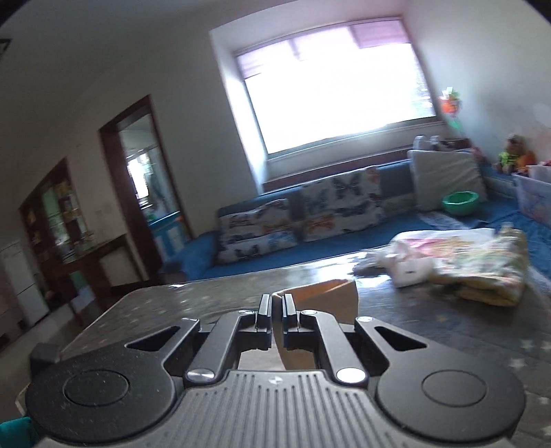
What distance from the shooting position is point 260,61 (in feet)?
8.057

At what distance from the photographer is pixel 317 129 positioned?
2640 mm

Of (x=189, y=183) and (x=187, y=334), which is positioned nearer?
(x=187, y=334)

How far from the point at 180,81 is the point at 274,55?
45.20 inches

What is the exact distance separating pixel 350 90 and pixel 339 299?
2926 mm

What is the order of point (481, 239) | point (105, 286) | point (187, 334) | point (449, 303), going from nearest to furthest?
point (187, 334), point (449, 303), point (481, 239), point (105, 286)

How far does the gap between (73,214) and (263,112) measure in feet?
10.023

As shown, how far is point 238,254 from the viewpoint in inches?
74.55

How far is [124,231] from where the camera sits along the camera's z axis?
2.650 m

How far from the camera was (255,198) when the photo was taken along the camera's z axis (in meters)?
2.151

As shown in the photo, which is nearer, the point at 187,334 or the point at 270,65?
the point at 187,334

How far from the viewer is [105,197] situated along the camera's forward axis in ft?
8.400

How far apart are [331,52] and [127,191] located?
284.7 centimetres

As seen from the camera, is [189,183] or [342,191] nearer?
[342,191]

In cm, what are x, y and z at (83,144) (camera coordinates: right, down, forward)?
(-241.0, -117.8, 239.9)

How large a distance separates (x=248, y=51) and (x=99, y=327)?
119.38 inches

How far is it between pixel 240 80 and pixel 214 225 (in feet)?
5.480

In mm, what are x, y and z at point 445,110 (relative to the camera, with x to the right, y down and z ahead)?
(1452, -1088, 1634)

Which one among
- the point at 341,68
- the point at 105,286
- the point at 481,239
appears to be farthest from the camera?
the point at 105,286

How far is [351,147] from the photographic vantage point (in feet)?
8.052

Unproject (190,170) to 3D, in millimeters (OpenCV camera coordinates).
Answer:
(-797, -640, 2262)

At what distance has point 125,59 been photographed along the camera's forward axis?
1981 mm

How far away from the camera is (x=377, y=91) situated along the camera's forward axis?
2350mm
